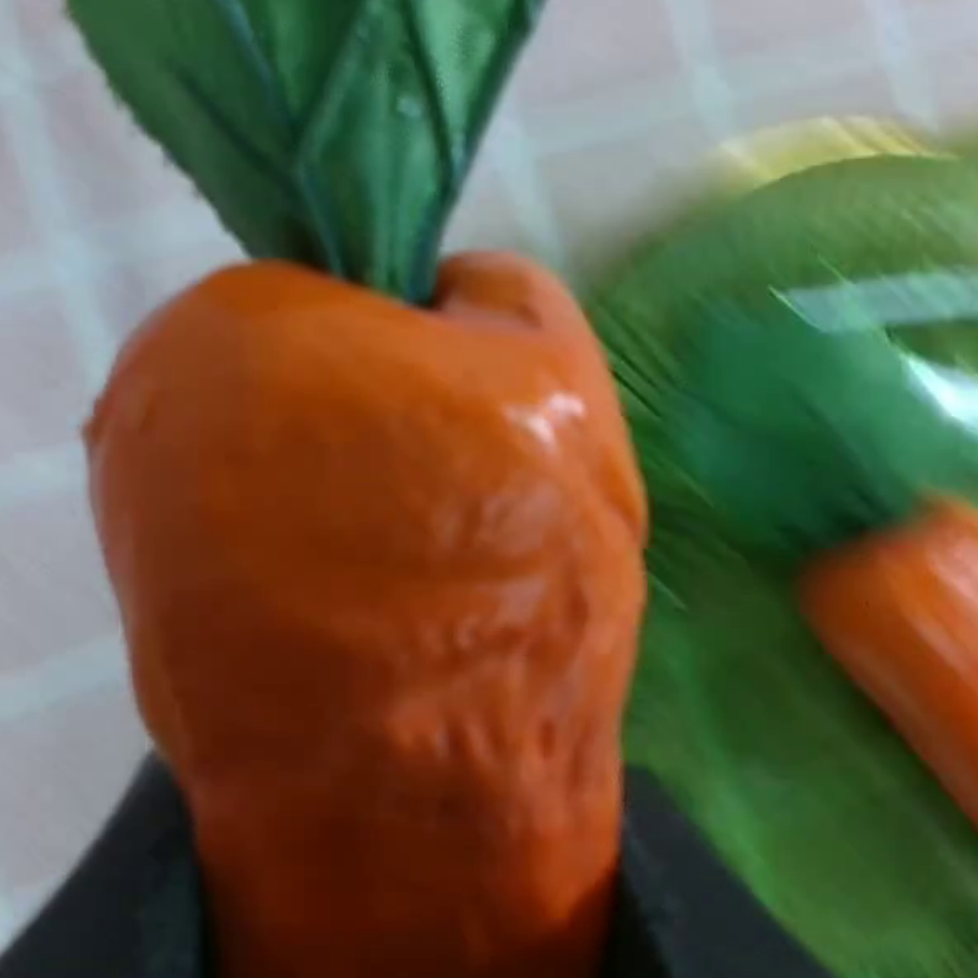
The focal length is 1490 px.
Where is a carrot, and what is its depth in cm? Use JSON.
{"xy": [372, 547], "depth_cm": 8.0}
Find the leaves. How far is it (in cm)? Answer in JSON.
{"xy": [359, 71], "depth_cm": 9.1}
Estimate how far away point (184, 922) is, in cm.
8.6
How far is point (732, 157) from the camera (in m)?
0.31
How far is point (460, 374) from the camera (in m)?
0.08
